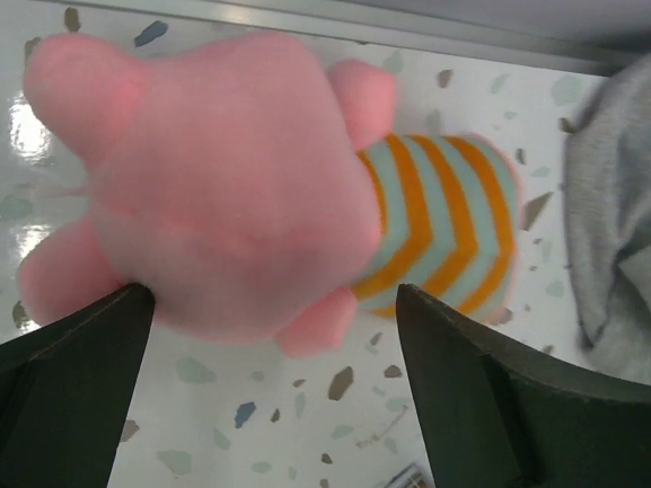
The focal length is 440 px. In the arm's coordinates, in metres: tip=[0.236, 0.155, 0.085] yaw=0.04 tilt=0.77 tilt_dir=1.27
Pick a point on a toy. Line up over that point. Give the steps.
Toy: at (236, 201)
Spot straight below the gripper: (272, 293)
Error right in the picture ~ -0.015 m
Error up in the picture ~ 0.033 m
Picture right, in the arm's axes = (cos(yaw), sin(yaw)) = (cos(0.04), sin(0.04)) = (0.999, 0.040)
Picture up, in the arm's axes = (-sin(yaw), cos(yaw)) = (-0.040, 0.999)
Move = error right * picture right + error up * picture up = -0.015 * (0.999, 0.040) + 0.033 * (-0.040, 0.999) = (-0.016, 0.032) m
Target = tip + move = (0.236, 0.155) + (-0.016, 0.032) = (0.220, 0.187) m
Distance to move = sqrt((-0.016)**2 + 0.032**2) = 0.036 m
Lined up before moving (within 0.02 m)? 0.036 >= 0.02, so no
